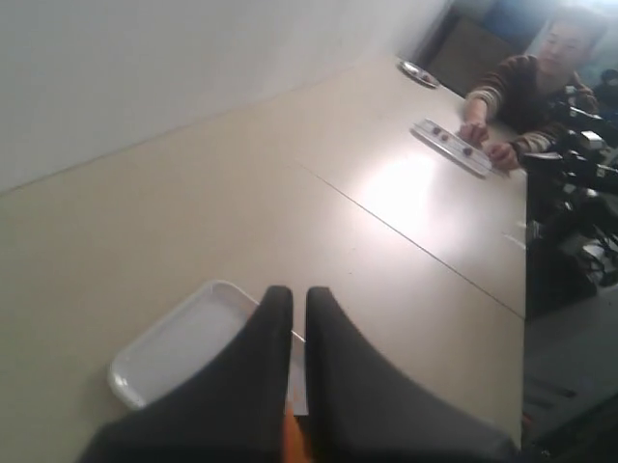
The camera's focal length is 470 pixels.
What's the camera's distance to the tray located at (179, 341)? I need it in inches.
20 inches
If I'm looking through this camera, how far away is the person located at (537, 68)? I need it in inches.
70 inches
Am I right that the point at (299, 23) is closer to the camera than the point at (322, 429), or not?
no
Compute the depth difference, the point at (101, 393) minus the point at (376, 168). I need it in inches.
-24 inches
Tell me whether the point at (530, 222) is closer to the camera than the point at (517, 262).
no
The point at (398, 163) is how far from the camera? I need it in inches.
44 inches
